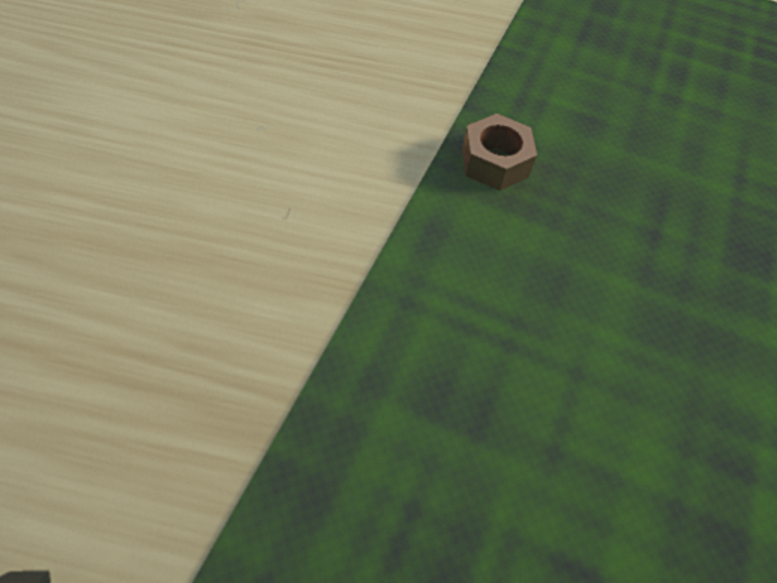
<question>Along the approach direction, how far is the nut past the fingertips?
Options: 15.9 cm | 5.6 cm | 9.4 cm</question>
<answer>9.4 cm</answer>
<question>Please tell me if, in the camera image, the end effector must shift up or down to be aimed at the nut.
Options: up | down</question>
<answer>up</answer>
<question>Give me the fingertip distance to the spot at (657, 339).
Options: 4.3 cm | 7.4 cm</question>
<answer>7.4 cm</answer>
<question>Left or right of the claw is the nut?
Options: right | left</question>
<answer>right</answer>
